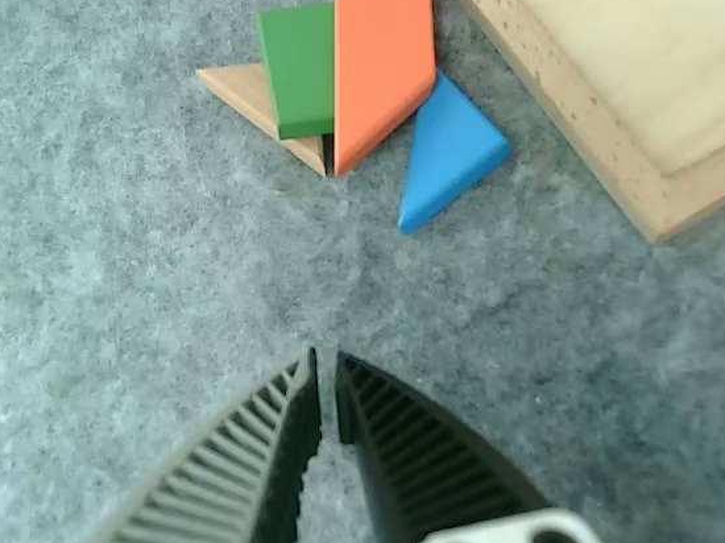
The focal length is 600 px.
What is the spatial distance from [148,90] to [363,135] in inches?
2.76

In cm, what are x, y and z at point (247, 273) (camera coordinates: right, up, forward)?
(-2.9, 0.0, 14.9)

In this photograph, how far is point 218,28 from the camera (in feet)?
0.562

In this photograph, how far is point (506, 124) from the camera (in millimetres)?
146

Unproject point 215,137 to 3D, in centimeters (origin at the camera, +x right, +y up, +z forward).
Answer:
(-3.8, 3.5, 15.6)

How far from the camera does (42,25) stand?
0.634 feet

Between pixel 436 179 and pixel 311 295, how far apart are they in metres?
0.041

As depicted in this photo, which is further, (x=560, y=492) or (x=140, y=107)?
(x=140, y=107)

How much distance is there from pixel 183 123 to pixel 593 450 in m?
0.128

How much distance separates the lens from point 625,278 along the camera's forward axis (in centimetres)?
13.5

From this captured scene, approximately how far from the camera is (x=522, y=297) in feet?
0.450

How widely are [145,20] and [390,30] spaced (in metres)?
0.080

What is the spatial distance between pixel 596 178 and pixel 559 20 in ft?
0.132

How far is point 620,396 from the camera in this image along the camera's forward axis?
131mm

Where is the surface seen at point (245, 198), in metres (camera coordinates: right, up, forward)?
(-0.030, 0.019, 0.152)

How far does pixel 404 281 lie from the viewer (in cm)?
14.2

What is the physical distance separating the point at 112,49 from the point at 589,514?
178 millimetres

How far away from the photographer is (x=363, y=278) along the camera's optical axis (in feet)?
0.469

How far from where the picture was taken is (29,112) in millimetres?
180
